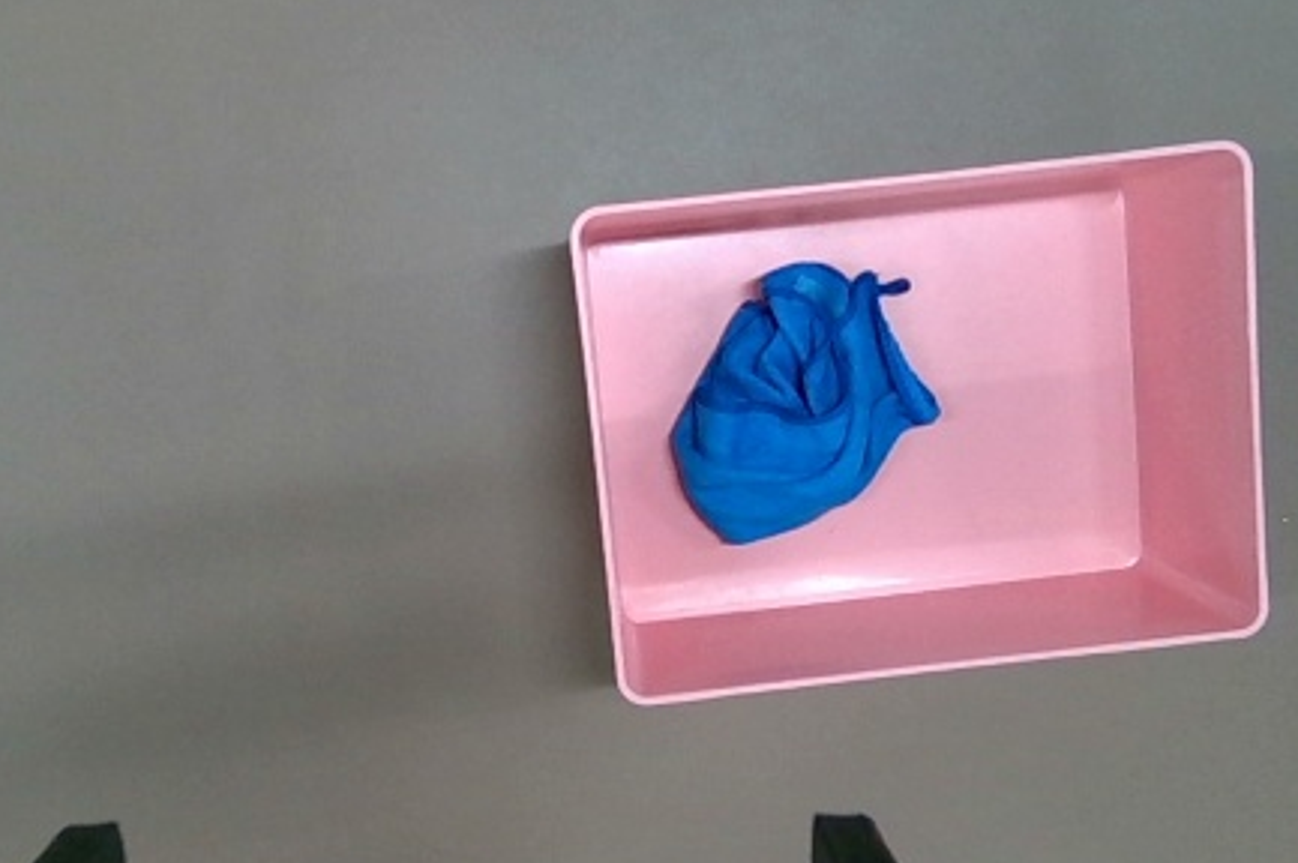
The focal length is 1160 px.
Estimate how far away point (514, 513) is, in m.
0.649
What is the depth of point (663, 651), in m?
0.618
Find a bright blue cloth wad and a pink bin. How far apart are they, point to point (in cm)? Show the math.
Bright blue cloth wad: pixel (810, 391), depth: about 60.8 cm
Pink bin: pixel (1074, 510), depth: about 65.0 cm
Difference in the image plane: about 17.2 cm
Depth difference = 65.0 - 60.8 = 4.2 cm
Distance = sqrt(difference in the image plane^2 + depth difference^2) = sqrt(17.2^2 + 4.2^2) = 17.7 cm
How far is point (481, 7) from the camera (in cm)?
61.6
